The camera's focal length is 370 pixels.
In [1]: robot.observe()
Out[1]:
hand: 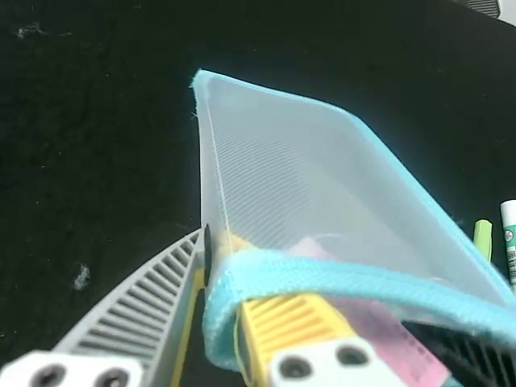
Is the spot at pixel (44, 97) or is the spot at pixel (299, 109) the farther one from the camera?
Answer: the spot at pixel (299, 109)
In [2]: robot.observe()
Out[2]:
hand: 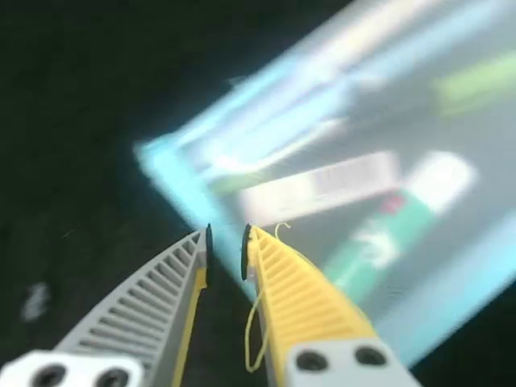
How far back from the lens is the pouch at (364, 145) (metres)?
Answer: 0.16 m
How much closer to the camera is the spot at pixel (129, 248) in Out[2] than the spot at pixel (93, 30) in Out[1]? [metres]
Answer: 0.13 m
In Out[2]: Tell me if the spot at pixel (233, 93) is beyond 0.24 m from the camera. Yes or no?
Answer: no
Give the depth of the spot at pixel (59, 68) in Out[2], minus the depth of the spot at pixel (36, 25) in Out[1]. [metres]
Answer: -0.13 m
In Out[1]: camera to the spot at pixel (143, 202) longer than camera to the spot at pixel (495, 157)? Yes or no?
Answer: no
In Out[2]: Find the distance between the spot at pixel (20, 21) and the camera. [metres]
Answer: 0.14 m
